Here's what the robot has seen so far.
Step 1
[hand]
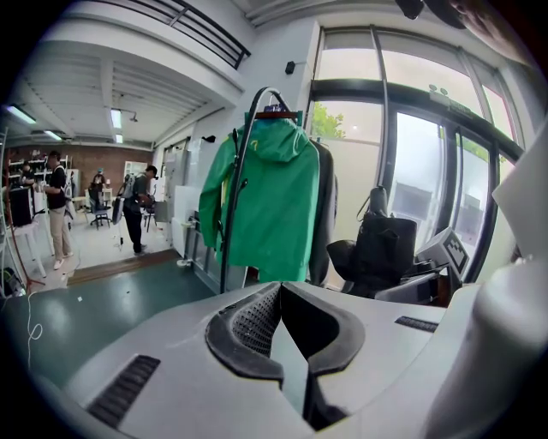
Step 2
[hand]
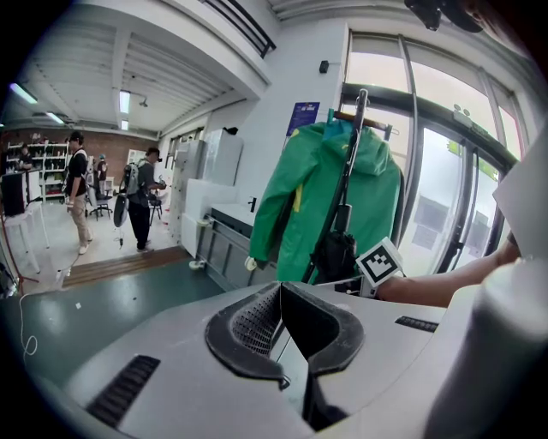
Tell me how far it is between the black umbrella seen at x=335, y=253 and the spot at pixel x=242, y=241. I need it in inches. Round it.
39

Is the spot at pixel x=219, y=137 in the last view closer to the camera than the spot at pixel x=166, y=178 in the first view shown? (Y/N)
Y

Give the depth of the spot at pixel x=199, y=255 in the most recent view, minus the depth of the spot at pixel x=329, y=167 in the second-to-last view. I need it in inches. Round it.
41

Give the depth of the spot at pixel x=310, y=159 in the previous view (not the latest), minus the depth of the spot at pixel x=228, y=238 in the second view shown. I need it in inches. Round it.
-31

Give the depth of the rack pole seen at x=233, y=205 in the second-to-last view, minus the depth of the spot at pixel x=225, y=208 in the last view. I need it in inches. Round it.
-40

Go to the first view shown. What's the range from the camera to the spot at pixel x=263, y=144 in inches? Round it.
17

